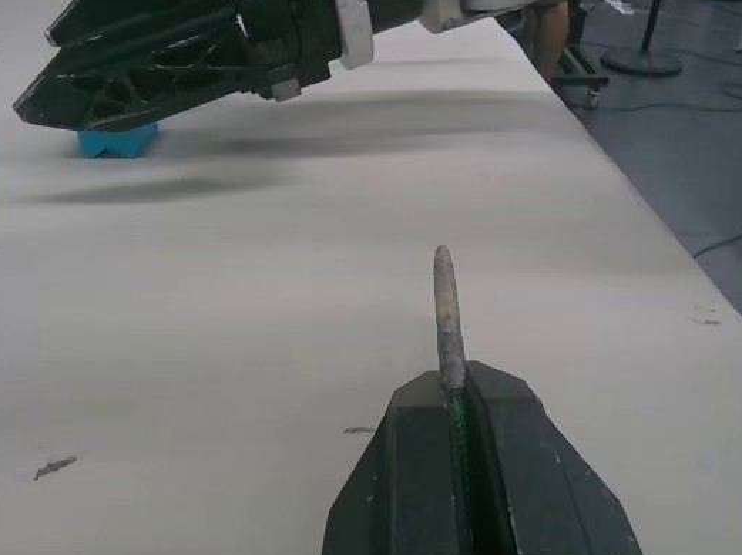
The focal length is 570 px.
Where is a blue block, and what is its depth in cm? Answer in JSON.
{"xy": [128, 144], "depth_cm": 21.5}
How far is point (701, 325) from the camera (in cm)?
14.8
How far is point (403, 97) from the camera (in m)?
0.27
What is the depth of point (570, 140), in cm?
23.8
